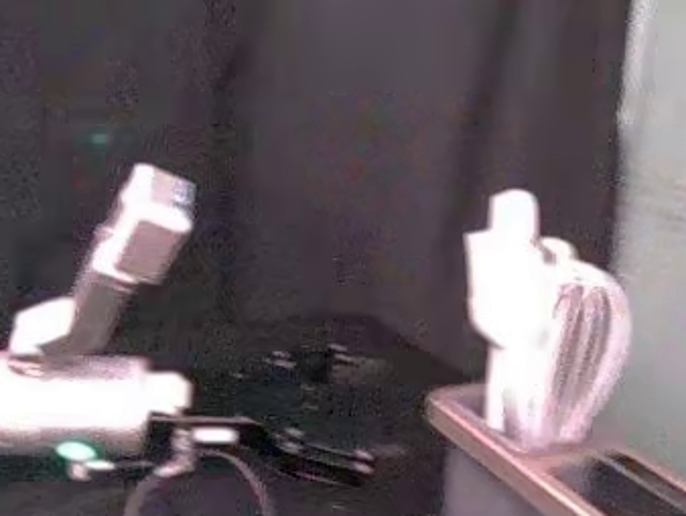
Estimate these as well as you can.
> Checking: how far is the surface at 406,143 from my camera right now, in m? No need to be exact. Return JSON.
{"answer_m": 0.93}
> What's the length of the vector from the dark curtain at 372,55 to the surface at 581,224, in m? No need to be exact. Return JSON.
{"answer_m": 0.33}
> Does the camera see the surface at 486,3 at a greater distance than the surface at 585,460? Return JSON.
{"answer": true}
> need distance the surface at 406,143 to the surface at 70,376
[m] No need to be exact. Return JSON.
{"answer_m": 0.57}
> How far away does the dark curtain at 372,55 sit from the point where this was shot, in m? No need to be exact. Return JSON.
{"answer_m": 0.89}
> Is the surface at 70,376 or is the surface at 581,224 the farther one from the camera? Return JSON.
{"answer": "surface at 581,224"}
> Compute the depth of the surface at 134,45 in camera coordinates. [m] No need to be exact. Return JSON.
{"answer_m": 0.81}
